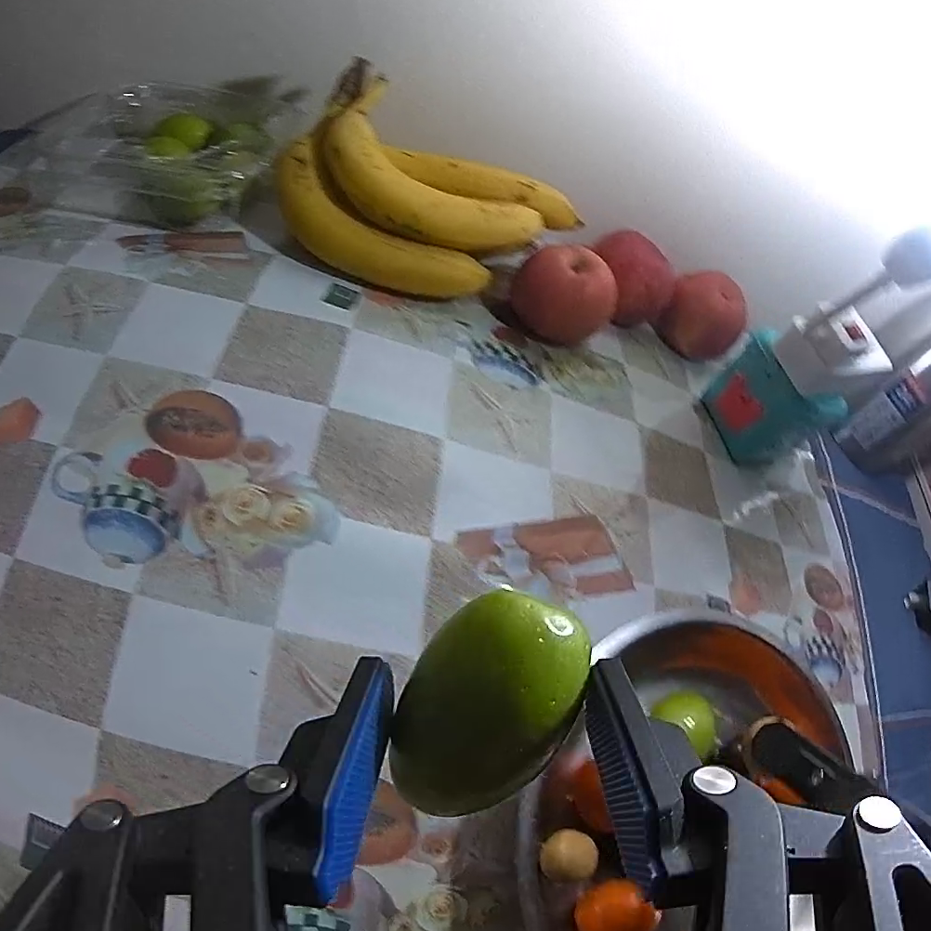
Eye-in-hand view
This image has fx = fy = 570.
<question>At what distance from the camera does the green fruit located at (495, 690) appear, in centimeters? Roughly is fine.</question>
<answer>11 centimeters.</answer>
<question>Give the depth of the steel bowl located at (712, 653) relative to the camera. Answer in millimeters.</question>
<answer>302 millimeters.</answer>
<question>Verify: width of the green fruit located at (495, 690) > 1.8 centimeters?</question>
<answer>Yes.</answer>
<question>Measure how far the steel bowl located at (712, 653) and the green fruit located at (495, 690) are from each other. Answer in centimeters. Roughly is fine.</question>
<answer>24 centimeters.</answer>
